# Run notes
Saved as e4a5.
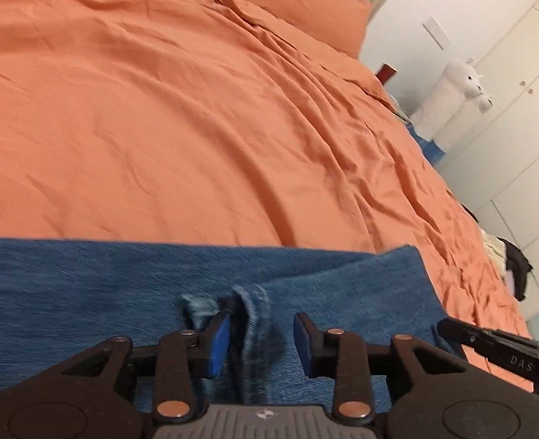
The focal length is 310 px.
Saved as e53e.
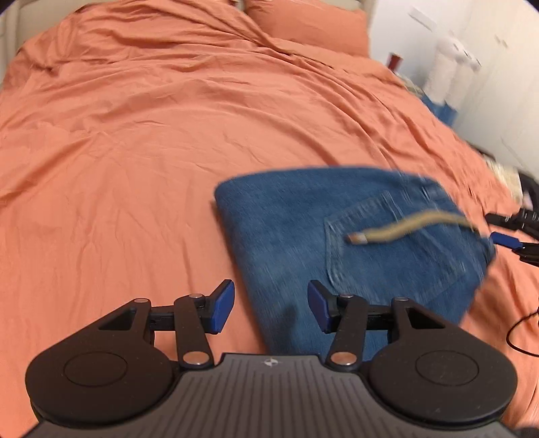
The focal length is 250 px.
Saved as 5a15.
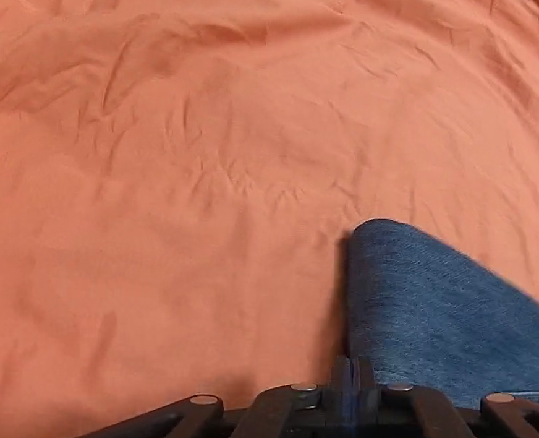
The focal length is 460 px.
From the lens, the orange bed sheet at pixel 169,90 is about 24.0 cm away.
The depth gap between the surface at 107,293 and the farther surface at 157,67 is 6.0 cm.
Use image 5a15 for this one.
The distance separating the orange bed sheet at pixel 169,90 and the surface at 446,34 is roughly 36.2 cm.
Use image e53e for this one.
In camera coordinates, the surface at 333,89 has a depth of 62.5 cm.
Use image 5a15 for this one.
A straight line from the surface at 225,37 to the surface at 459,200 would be 20.9 cm long.
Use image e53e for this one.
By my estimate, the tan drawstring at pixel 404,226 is 24.9 cm from the camera.
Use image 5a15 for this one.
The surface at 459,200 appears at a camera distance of 33.3 cm.
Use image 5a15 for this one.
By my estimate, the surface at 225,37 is 27.2 cm from the camera.
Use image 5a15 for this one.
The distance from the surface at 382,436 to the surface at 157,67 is 21.7 cm.
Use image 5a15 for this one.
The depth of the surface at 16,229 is 17.7 cm.
